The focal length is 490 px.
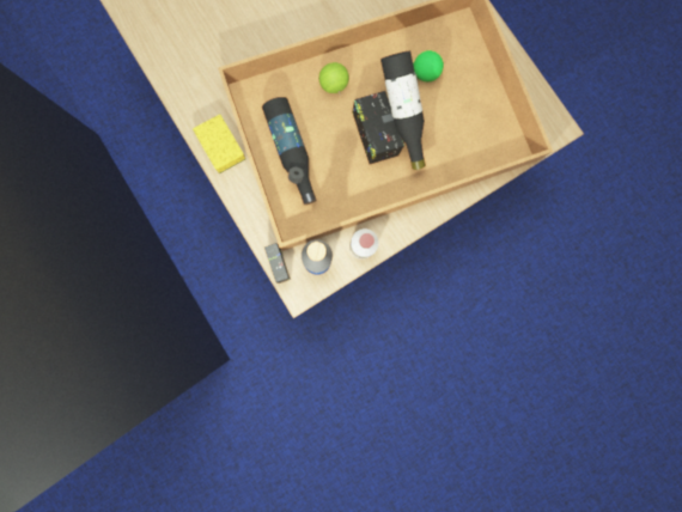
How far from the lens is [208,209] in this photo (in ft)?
5.474

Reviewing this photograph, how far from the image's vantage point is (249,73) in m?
1.054

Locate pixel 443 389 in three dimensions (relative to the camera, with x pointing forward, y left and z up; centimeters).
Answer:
(165.5, -33.7, -43.7)

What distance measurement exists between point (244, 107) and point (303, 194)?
248 mm

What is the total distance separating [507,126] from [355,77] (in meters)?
0.359

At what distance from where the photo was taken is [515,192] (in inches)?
67.71

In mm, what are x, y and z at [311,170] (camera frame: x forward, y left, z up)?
(1062, 65, 189)

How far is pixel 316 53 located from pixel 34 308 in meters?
0.748

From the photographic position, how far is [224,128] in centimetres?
102.3

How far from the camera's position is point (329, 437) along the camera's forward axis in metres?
1.627

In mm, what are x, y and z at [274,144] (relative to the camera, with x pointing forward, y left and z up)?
(1029, 142, 240)

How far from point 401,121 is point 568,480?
136.0cm

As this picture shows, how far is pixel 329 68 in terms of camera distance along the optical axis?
3.330ft

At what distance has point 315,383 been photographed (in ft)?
5.375

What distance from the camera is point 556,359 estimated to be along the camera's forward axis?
1679mm

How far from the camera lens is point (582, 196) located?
5.672ft

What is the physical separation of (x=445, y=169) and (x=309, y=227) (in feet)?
1.074
